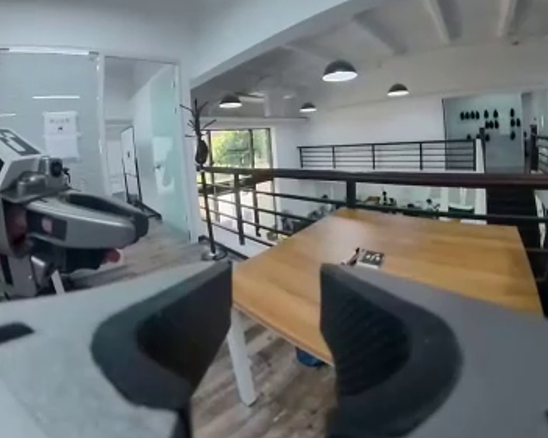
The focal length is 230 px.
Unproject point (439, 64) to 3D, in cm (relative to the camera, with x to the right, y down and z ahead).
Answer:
(418.5, -353.4, 418.8)

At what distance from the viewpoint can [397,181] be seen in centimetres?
134.5

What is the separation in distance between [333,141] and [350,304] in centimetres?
746.7

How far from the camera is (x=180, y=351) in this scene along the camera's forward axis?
7.8 centimetres

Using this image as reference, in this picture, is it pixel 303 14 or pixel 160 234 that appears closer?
pixel 303 14

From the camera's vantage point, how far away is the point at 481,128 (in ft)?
14.738

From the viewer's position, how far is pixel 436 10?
2.655 metres

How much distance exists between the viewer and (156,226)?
3.686m

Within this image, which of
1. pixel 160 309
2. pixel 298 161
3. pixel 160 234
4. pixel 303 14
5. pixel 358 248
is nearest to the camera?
pixel 160 309

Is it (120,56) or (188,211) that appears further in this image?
(188,211)

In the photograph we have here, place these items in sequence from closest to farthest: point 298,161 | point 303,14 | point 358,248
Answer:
point 358,248 → point 303,14 → point 298,161

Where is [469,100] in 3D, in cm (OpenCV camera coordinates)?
(510.4, -270.2, 444.2)

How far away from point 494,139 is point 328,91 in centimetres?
485.0

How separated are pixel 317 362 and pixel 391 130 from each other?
19.986ft

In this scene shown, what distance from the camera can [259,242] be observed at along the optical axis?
8.534 ft

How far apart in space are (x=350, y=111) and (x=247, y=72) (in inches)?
126.32

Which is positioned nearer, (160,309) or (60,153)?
(160,309)

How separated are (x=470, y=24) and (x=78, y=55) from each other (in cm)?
682.4

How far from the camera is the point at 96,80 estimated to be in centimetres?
180.8

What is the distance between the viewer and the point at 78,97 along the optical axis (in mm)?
1765

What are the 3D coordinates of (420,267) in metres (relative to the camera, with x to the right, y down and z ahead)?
(0.526, 0.200, 0.801)

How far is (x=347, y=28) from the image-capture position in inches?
137.61

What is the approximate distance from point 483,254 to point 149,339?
3.608ft
